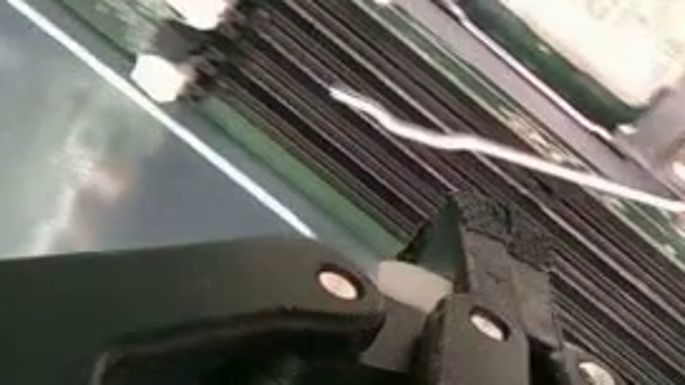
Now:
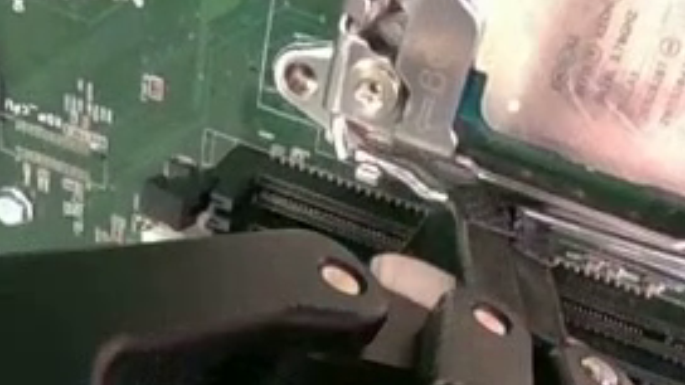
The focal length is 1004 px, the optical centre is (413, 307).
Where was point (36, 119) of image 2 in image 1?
out of view
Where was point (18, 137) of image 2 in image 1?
out of view
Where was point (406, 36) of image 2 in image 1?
out of view
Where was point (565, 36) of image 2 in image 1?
out of view
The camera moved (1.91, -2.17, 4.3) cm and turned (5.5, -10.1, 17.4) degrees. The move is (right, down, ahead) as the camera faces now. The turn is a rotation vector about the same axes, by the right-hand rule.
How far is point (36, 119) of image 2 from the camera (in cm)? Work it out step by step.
Same point in image 1: out of view, so can't triangulate
Depth ≈ 17.5 cm
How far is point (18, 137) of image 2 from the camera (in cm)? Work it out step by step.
Same point in image 1: out of view, so can't triangulate
Depth ≈ 17.8 cm
